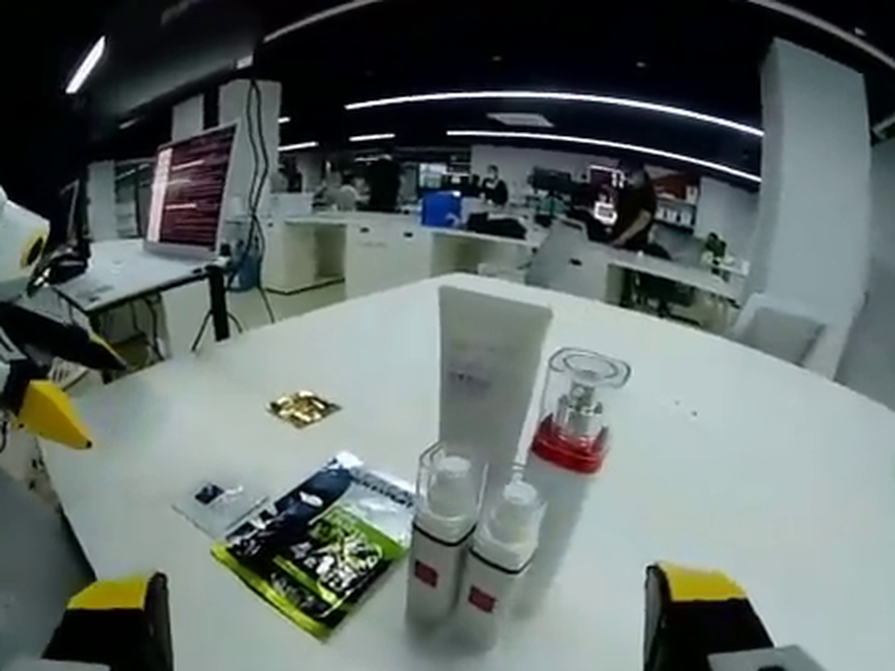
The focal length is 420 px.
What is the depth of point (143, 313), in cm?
200.5
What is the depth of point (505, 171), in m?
5.153
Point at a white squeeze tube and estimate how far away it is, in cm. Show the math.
Position in the image: (494, 335)
Endpoints: (442, 371), (533, 389)
Span in pixels = sqrt((533 - 442)^2 + (389 - 371)^2) = 93 px
Physical span ≈ 5.0 cm
Distance = focal length * physical span / span in pixels = 420 * 5.0 / 93 = 22.6 cm
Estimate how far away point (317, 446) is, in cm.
41.0
